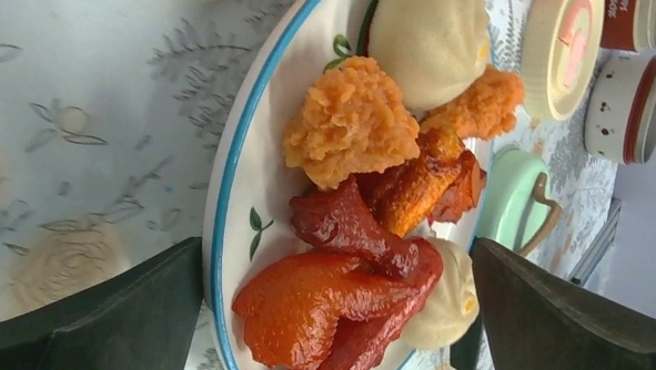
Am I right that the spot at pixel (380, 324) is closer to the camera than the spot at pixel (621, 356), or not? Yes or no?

No.

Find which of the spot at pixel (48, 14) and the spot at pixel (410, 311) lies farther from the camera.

The spot at pixel (410, 311).

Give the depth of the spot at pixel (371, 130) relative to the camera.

15.4 cm.

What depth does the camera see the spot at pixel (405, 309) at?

21.2 cm.

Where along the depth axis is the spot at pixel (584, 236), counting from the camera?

63.6 cm.

